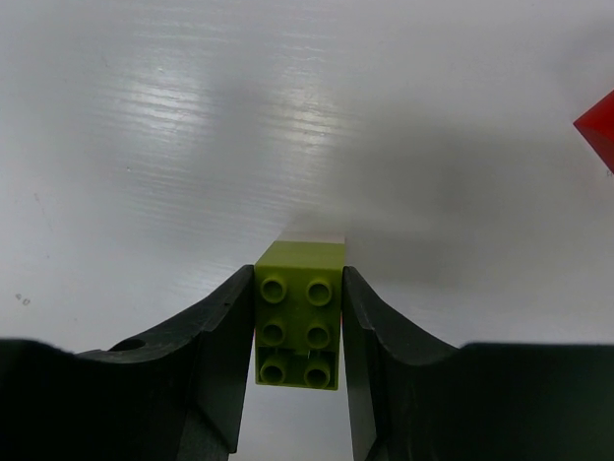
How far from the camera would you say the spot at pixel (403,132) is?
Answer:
Estimated at 0.177 m.
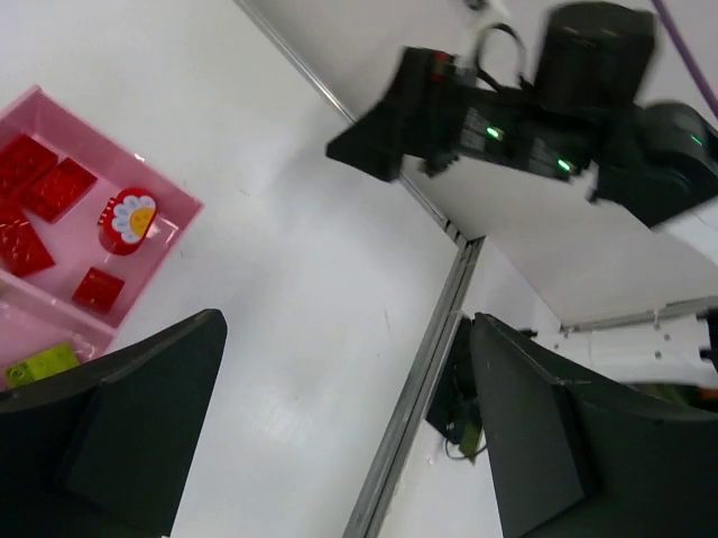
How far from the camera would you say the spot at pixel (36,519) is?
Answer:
Estimated at 0.068 m.
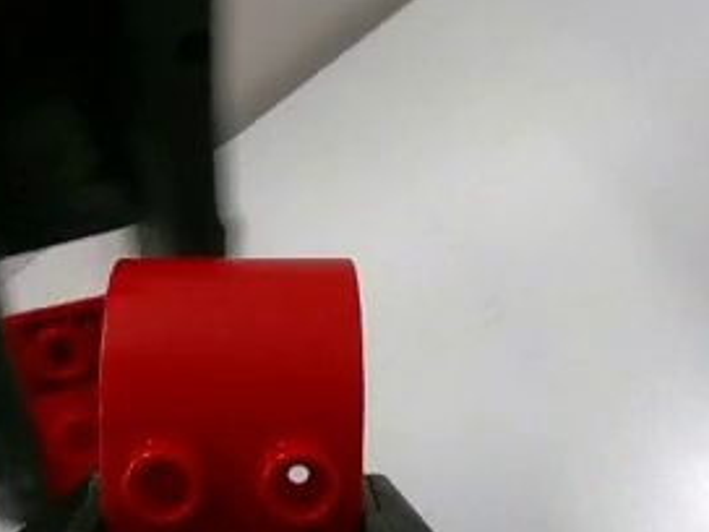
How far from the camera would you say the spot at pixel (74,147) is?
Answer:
Estimated at 0.222 m.
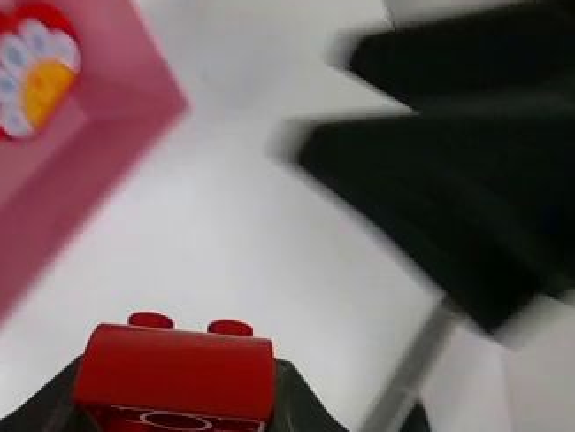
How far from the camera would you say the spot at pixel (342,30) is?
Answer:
Estimated at 0.549 m.
